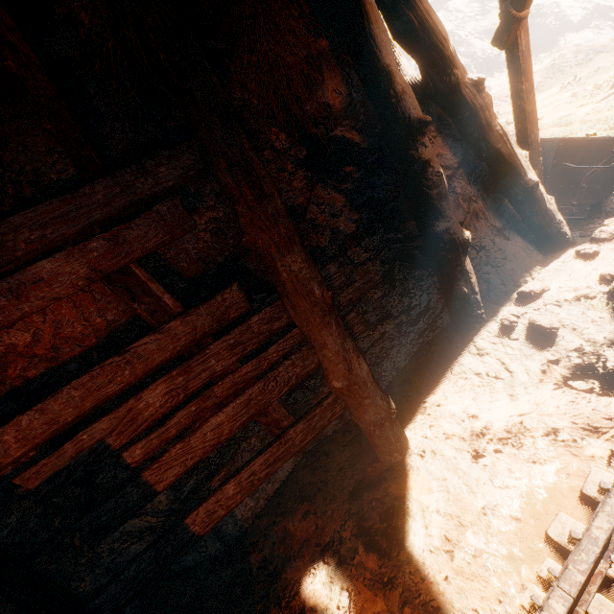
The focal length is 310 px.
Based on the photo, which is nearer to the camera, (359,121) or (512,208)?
(359,121)

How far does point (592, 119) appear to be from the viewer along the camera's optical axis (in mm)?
11312

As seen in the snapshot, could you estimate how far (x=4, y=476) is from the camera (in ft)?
7.22

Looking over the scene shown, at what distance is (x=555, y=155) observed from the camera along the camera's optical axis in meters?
4.70

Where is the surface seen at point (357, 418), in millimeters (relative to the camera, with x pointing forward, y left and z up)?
(2746, -451, -1000)

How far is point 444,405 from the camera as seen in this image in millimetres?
3291

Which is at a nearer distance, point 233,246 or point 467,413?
point 233,246

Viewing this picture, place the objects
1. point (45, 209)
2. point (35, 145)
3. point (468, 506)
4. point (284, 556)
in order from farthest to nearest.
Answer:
1. point (284, 556)
2. point (468, 506)
3. point (35, 145)
4. point (45, 209)

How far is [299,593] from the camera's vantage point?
2.43 meters

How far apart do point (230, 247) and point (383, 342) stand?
7.00 ft

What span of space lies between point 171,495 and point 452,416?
2.86 metres

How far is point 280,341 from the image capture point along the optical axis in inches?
101

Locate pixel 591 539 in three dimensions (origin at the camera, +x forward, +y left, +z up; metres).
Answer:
(1.80, -1.67, -1.36)

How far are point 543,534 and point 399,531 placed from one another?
0.93 m

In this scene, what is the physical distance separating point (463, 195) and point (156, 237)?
3.59 metres

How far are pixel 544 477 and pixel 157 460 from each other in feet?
9.35

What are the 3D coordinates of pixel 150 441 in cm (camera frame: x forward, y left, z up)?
(220, 113, -97)

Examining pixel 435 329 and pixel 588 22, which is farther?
pixel 588 22

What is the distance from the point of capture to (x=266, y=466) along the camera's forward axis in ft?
8.52

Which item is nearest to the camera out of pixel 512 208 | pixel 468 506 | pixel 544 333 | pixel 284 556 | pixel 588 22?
pixel 468 506

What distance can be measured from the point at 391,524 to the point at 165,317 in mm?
2360

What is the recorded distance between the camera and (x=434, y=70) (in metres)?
3.22

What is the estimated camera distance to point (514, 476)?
236 cm
